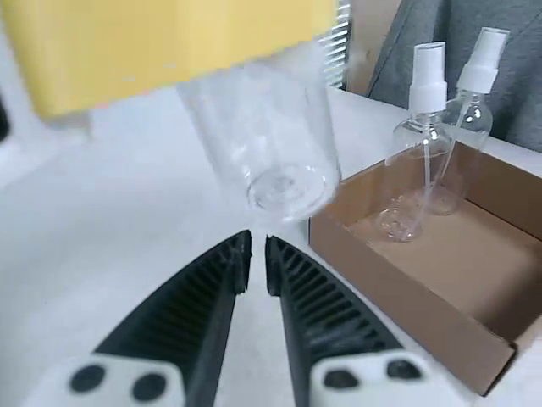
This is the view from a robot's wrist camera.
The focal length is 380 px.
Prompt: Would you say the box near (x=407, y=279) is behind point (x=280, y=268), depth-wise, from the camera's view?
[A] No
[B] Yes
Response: [B]

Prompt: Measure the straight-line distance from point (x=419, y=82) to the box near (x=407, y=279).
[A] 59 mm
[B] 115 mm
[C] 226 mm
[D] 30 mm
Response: [B]

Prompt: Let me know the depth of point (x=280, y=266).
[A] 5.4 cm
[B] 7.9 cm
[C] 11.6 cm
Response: [C]

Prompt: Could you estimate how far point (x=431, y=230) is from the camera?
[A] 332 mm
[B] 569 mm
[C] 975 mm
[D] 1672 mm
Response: [A]

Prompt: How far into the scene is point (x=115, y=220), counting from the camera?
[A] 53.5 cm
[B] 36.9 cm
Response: [B]

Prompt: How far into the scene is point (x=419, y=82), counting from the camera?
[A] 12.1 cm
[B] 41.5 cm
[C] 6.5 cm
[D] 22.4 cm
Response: [D]

